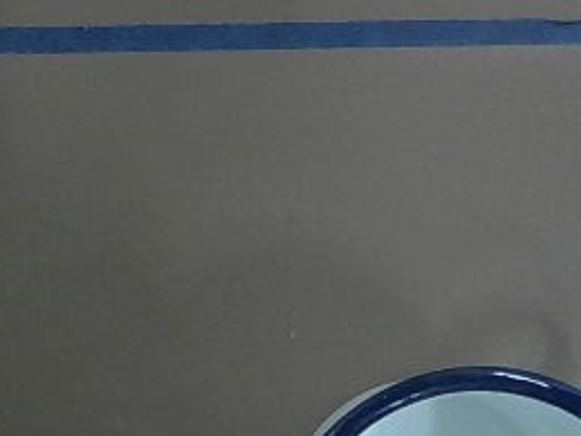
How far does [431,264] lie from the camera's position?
36.9 centimetres

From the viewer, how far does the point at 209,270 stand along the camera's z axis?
36.7 cm

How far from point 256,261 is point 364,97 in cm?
7.0

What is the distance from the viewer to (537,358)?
36.6 cm

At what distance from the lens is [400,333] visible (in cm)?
36.6

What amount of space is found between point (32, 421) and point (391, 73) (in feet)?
0.577

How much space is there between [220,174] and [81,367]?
83mm

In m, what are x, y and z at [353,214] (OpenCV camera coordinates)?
(0.022, -0.001, 0.370)

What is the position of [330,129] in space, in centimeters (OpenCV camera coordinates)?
(1.4, -3.2, 37.4)

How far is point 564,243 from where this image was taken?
0.370 m

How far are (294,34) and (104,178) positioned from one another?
8.5 cm

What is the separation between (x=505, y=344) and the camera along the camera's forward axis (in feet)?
1.201

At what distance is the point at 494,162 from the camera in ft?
1.225

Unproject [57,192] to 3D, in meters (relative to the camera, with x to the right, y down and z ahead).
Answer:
(-0.082, -0.009, 0.369)

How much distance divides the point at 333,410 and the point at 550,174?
11.4 centimetres

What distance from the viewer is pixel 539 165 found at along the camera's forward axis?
14.70 inches

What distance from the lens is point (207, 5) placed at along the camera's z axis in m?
0.378

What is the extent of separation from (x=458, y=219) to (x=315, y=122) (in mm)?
62
